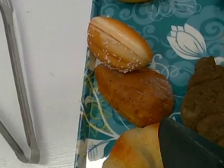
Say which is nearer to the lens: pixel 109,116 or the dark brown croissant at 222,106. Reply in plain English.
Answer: Pretty sure it's the dark brown croissant at 222,106.
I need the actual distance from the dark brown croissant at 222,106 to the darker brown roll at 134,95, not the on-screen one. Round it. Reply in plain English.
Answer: Just about 9 cm.
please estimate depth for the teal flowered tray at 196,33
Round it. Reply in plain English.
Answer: It's 34 cm away.
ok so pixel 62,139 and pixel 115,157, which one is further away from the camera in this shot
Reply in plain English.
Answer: Farther: pixel 62,139
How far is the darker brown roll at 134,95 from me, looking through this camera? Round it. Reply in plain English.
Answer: Looks like 31 cm.
